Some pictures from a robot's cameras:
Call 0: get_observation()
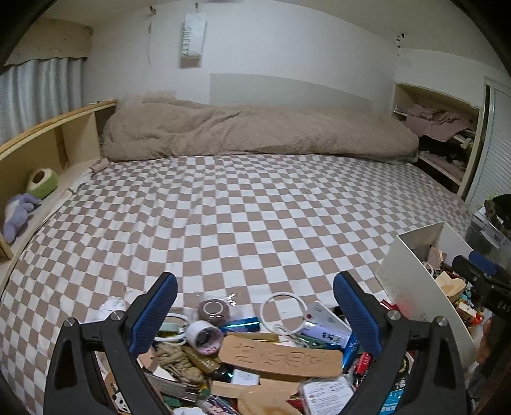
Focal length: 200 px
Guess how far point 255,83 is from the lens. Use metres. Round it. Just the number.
0.94
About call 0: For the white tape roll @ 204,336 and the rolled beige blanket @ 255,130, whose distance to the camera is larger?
rolled beige blanket
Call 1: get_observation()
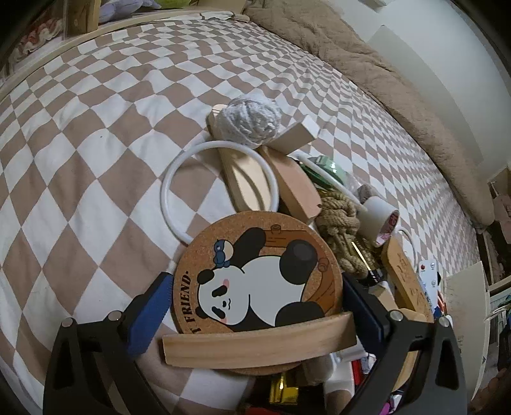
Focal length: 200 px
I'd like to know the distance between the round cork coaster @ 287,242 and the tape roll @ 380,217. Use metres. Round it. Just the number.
0.10
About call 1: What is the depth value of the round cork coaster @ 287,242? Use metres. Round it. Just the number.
0.10
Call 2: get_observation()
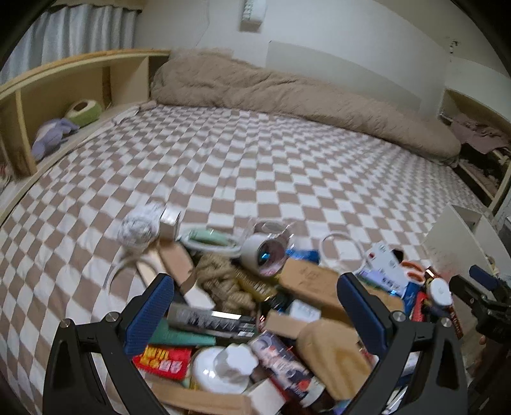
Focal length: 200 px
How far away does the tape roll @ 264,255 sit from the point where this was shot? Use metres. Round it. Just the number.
0.21
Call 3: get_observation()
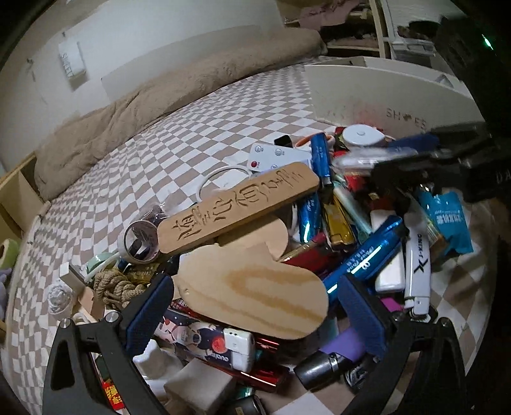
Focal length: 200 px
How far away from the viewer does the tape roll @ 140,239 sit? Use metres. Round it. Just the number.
0.18
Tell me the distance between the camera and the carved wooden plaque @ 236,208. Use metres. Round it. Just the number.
0.18
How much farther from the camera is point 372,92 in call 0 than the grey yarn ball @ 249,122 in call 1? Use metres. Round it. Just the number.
0.90
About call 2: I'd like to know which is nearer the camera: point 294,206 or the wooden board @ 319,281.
wooden board @ 319,281
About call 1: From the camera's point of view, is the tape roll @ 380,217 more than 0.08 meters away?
yes
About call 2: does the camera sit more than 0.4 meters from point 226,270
no
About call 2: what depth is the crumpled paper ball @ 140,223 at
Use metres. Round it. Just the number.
0.19
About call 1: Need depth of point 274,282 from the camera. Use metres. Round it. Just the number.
0.09
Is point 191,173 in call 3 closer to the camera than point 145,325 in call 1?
no
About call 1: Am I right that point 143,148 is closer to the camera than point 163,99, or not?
yes
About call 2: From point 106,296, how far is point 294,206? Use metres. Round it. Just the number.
0.32
